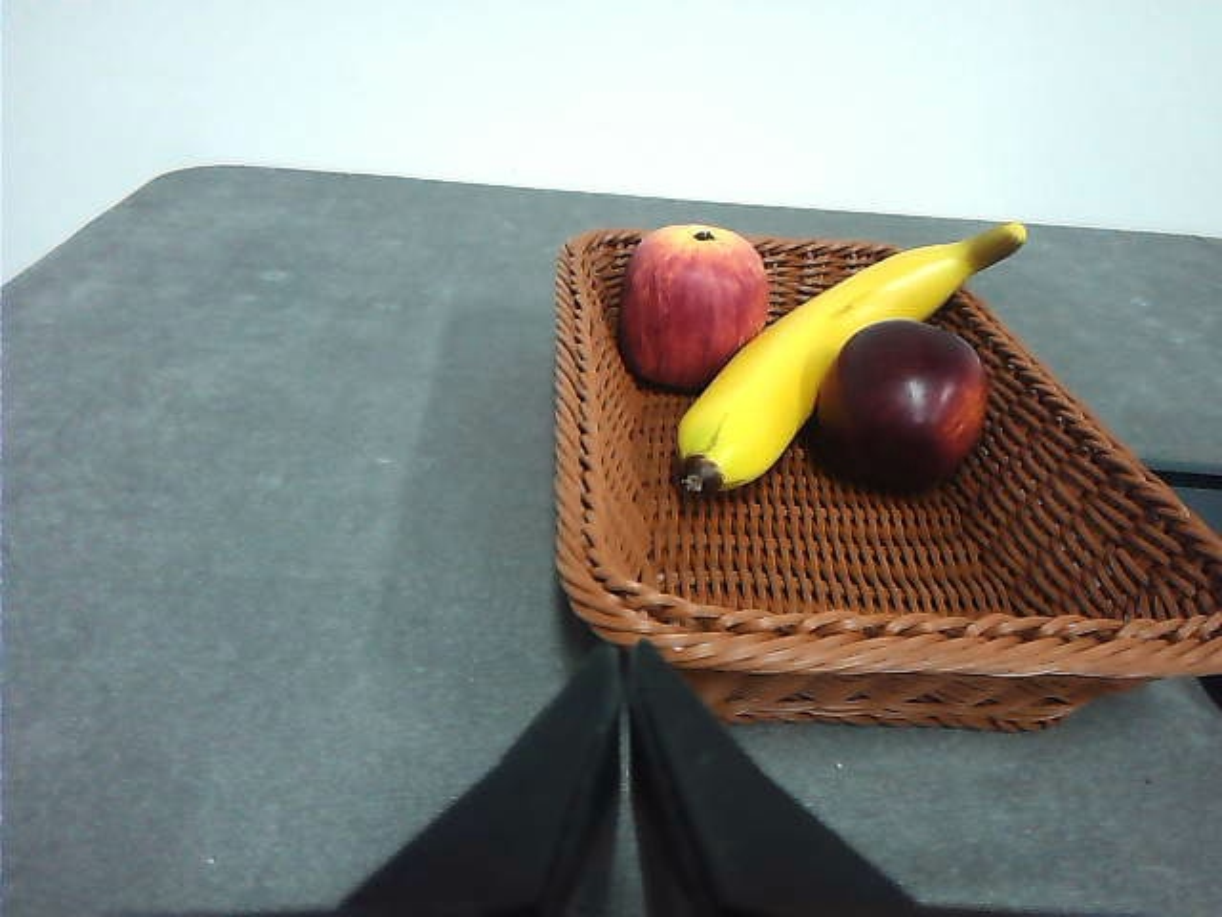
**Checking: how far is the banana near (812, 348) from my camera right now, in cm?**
About 37.0 cm

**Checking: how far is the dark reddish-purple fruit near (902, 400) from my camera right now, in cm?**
About 32.8 cm

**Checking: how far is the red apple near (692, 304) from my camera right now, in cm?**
About 38.1 cm

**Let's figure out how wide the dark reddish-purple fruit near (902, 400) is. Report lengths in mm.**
About 64 mm

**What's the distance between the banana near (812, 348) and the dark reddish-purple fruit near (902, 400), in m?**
About 0.054 m

